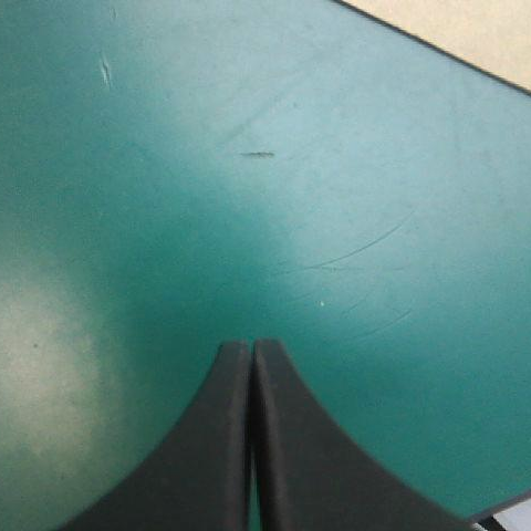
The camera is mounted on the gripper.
Before grasping the box at column 528, row 45, what lateral and vertical alignment move is needed? In millimetres, please. Digits only. Use signs: + is right and down. [77, -68]
By how much should the gripper move forward to bring its tips level with the box at column 528, row 45? In millimetres, please. Digits only. 60
